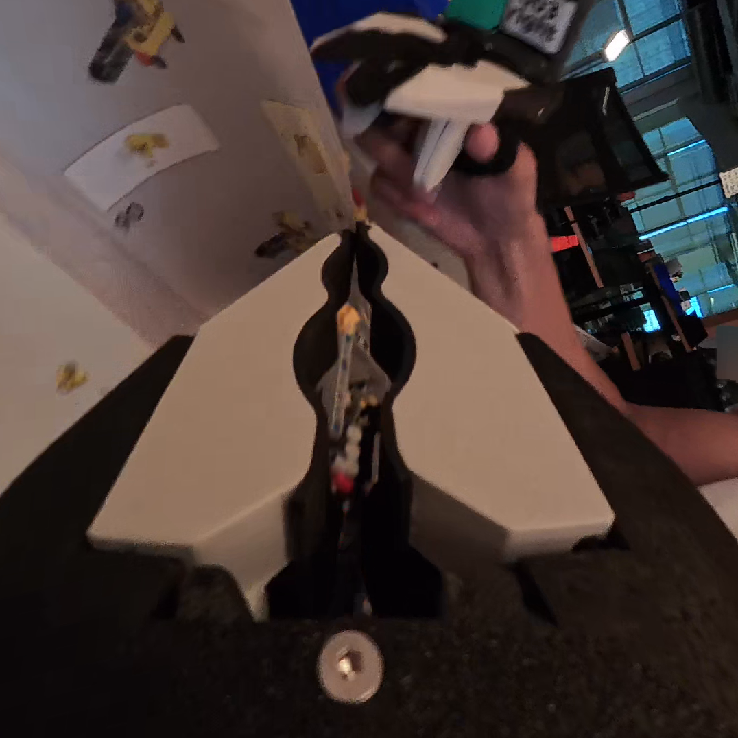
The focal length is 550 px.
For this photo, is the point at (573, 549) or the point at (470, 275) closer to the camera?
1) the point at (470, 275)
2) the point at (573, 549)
2
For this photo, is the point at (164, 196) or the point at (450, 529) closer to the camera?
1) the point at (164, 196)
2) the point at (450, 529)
2
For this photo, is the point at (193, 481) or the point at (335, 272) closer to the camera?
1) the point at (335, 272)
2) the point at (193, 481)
2
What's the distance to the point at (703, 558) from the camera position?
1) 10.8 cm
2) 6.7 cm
2
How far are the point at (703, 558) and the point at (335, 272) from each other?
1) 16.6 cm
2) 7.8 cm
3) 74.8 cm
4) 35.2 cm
2
